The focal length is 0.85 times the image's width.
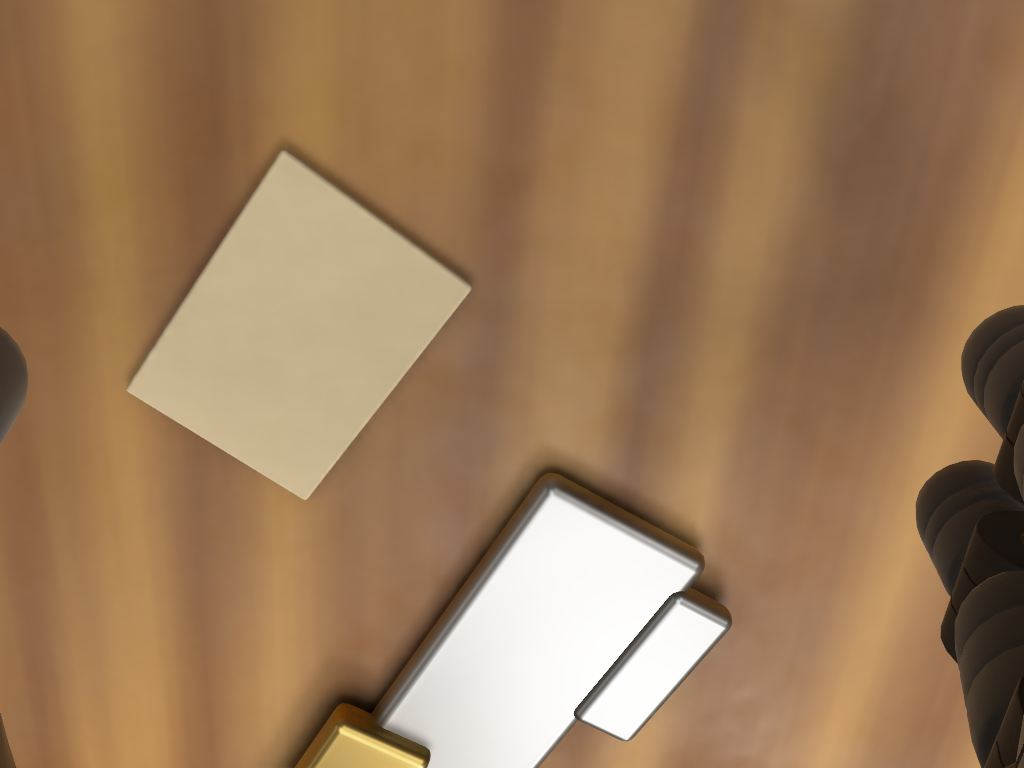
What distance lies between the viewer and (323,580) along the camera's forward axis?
0.230 metres

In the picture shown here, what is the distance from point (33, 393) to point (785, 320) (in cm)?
17.8

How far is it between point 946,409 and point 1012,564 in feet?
0.300

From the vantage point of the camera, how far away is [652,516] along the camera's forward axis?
0.223 meters

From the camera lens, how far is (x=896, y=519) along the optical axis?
0.224 metres

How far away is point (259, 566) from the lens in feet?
0.747

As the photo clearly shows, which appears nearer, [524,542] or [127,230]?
[127,230]

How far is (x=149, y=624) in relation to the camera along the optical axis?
0.235m

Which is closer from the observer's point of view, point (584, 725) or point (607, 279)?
point (607, 279)

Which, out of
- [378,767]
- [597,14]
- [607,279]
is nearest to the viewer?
[597,14]

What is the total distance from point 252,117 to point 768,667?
194 millimetres

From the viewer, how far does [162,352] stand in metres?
0.200

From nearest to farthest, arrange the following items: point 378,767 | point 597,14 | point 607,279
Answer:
point 597,14
point 607,279
point 378,767

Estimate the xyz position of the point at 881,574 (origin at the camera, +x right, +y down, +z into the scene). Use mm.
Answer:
(98, 50, 231)

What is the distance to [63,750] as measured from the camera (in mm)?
253

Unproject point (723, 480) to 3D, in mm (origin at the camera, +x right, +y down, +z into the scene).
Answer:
(53, 24, 219)

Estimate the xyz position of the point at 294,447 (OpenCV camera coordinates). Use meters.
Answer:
(-0.052, 0.015, 0.210)

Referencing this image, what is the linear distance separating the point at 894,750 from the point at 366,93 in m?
0.233

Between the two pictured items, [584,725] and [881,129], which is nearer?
[881,129]

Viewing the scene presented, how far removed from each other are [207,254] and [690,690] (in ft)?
0.568

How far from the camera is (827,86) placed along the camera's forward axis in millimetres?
181

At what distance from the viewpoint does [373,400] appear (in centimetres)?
20.6

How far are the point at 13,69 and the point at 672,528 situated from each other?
18.2 centimetres
